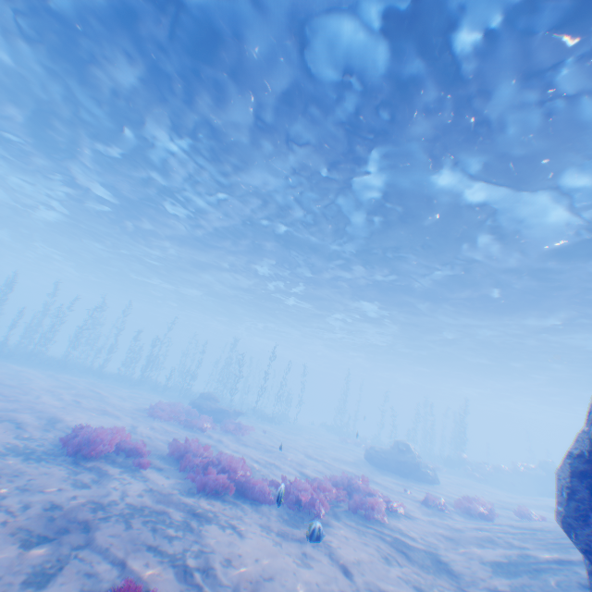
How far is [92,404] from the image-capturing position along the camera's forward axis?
52.2 feet

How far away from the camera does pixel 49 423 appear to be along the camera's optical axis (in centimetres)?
1079

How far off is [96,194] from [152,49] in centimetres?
1434

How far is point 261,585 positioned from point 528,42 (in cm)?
1324

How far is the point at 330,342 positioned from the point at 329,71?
42.2m

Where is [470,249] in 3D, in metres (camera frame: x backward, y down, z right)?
(-15.87, -2.50, 9.35)

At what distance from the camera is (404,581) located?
21.4 ft

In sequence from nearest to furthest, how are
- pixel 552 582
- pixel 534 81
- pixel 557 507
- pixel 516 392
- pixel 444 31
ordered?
pixel 557 507 → pixel 552 582 → pixel 444 31 → pixel 534 81 → pixel 516 392

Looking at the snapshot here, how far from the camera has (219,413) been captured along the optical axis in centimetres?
2209

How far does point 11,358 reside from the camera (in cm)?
2581

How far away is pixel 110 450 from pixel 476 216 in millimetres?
17075

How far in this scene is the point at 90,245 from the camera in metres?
32.5

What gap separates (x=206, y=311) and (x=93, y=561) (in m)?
47.3

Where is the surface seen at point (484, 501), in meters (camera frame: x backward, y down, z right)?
(-15.01, 10.44, 9.54)

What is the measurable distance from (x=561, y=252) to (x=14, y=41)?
24.7 m

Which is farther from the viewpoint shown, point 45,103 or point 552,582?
point 45,103

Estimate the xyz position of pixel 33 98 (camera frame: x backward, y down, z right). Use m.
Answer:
(-13.66, -9.11, -12.10)

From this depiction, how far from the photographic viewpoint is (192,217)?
20.5 m

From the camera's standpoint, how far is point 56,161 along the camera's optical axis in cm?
1819

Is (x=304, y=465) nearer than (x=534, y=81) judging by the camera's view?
No

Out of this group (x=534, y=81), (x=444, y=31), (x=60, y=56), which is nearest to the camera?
(x=444, y=31)

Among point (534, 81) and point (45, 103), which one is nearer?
point (534, 81)

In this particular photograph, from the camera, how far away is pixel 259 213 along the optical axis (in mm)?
17828
